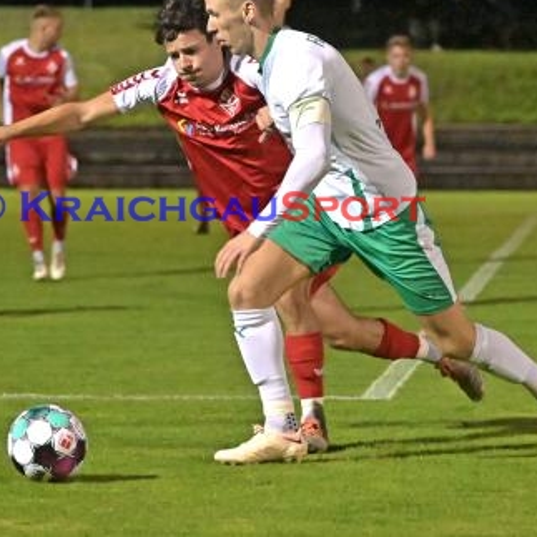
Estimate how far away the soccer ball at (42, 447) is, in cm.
839.8
